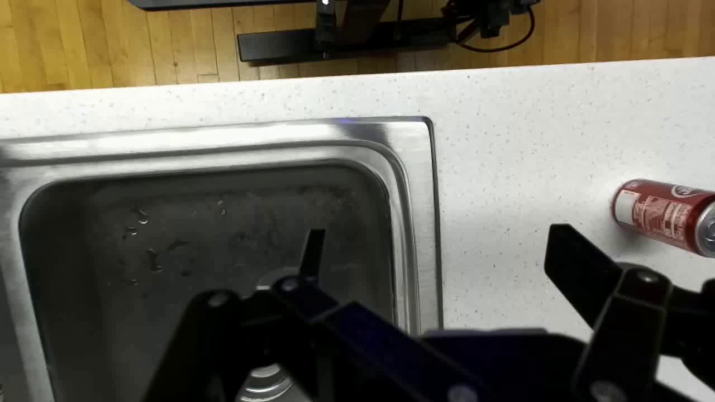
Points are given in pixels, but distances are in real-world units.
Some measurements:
Could you work out the distance between pixel (30, 334) and pixel (544, 286)? A rough figure will do.
Answer: around 539 mm
Can you measure pixel (337, 199) to pixel (137, 231)? A rough figure will do.
Answer: around 257 mm
What's the distance to pixel (544, 286) from the camera position? A rough figure will do.
Answer: around 448 mm
pixel (30, 334) vs pixel (90, 249), which is further away
Answer: pixel (90, 249)
Going by depth from the camera, is pixel (137, 231) the nearer one relative to pixel (261, 51)? (Y/N)
Answer: Y
